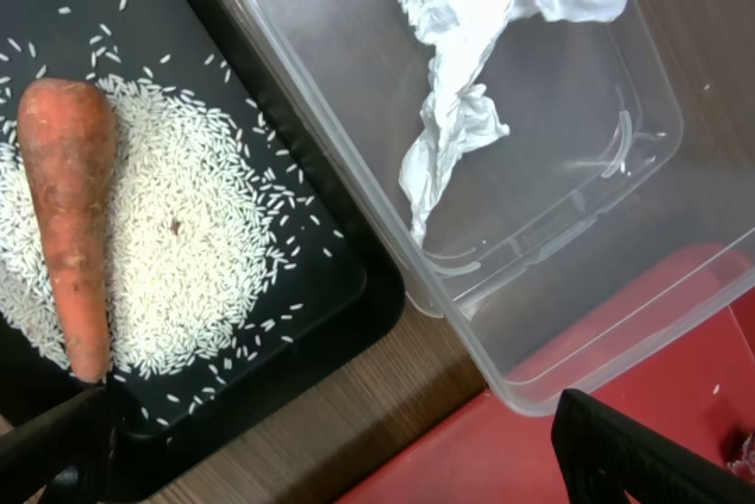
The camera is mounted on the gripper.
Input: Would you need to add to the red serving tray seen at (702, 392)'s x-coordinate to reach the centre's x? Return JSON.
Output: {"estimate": "no"}
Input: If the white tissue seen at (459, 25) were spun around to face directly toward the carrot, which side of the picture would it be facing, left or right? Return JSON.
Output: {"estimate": "left"}
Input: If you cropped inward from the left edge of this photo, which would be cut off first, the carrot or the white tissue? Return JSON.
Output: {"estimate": "the carrot"}
